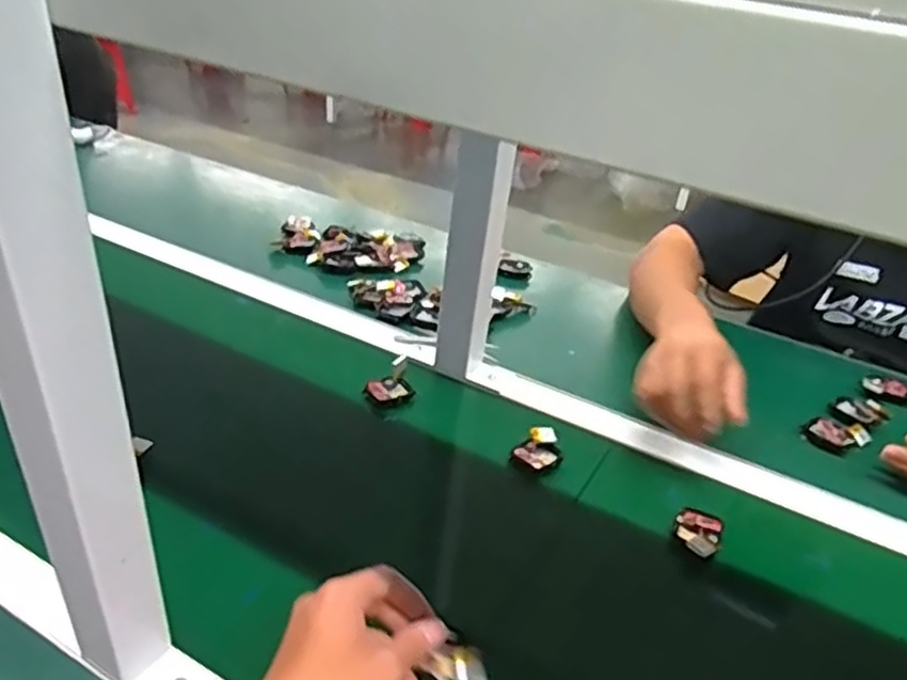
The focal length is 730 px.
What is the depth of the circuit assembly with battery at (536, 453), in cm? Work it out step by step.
Opposite edges: (509, 455), (562, 455)
Physical size ≈ 4.9 cm
Size in pixels = 562 − 509 = 53 px
Depth = focal length × physical size ÷ size in pixels = 730 × 4.9 ÷ 53 = 67.5 cm
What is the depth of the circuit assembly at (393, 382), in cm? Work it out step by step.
Opposite edges: (363, 394), (408, 357)
Physical size ≈ 5.8 cm
Size in pixels = √((408 − 363)² + (394 − 357)²) = 58 px
Depth = focal length × physical size ÷ size in pixels = 730 × 5.8 ÷ 58 = 73.0 cm
